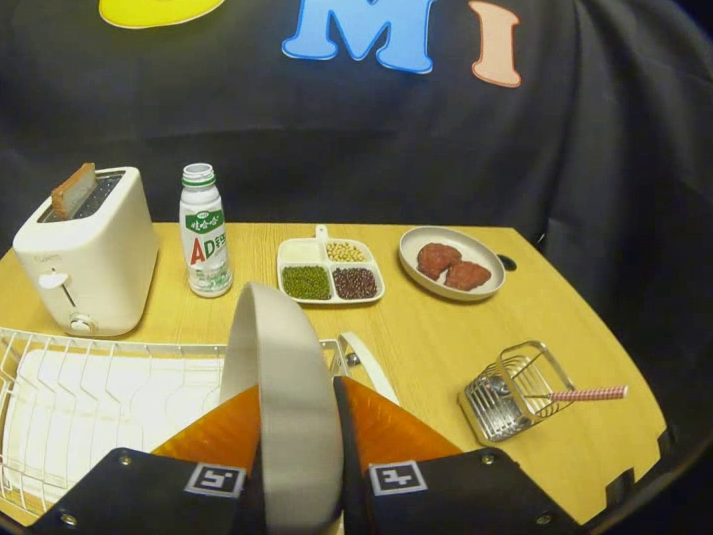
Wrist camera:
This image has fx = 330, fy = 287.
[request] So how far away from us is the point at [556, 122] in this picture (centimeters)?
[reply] 78
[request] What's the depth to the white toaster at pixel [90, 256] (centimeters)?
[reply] 24
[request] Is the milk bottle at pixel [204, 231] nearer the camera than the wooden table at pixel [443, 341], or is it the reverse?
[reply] milk bottle
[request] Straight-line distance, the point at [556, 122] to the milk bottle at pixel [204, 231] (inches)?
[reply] 41
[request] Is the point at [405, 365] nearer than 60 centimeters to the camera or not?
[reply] yes
